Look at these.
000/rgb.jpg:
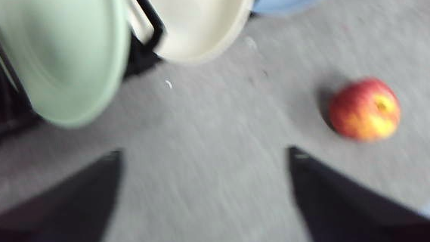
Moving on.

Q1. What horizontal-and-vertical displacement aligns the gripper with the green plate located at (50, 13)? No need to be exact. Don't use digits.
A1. Left thirteen centimetres; up three centimetres

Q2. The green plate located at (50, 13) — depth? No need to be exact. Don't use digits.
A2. Twenty-nine centimetres

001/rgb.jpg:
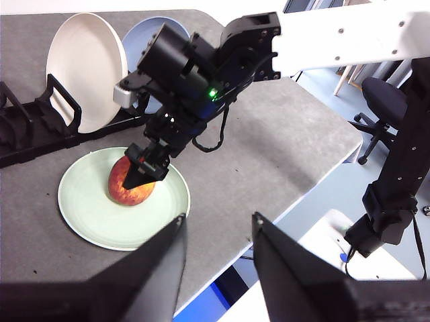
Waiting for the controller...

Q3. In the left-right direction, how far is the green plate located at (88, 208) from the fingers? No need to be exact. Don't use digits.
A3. Left twenty centimetres

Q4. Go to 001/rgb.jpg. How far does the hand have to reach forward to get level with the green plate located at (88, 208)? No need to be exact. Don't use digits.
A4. Thirty-one centimetres

